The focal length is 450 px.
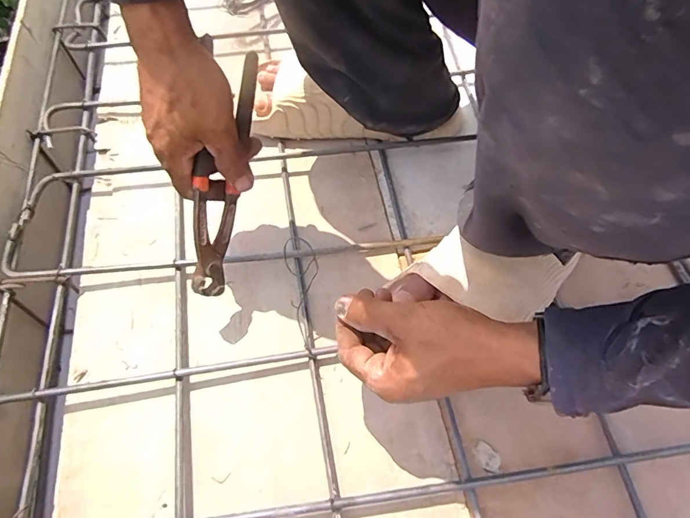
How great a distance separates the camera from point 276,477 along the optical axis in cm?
39.0

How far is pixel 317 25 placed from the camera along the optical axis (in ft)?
1.491

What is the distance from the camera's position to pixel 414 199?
1.804 feet

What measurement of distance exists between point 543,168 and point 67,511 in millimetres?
455

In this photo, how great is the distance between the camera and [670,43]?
0.280 ft

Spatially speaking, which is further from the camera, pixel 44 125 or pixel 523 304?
pixel 44 125

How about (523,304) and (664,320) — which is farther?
(523,304)

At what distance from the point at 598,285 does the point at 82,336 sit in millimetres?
534

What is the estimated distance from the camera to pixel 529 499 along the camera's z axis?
382mm

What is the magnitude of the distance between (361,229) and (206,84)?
0.779 ft

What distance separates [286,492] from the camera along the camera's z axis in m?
0.380

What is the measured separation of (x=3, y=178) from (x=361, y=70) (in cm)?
41.4

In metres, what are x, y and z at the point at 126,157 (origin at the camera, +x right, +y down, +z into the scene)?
(-0.276, -0.129, 0.568)

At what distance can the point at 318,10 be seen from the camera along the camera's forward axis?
442mm

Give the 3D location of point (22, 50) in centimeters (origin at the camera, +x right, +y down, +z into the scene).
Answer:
(-41.3, -26.7, 57.6)

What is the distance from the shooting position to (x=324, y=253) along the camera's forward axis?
49.6cm

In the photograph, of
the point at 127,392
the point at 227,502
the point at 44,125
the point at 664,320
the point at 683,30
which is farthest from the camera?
the point at 44,125

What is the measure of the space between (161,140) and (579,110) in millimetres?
328

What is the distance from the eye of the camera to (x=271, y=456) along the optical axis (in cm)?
40.1

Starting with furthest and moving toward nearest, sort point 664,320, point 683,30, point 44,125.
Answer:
point 44,125 → point 664,320 → point 683,30

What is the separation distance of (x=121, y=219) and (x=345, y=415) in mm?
344

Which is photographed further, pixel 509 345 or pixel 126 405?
pixel 126 405

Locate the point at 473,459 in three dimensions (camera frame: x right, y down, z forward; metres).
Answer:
(0.115, 0.178, 0.397)
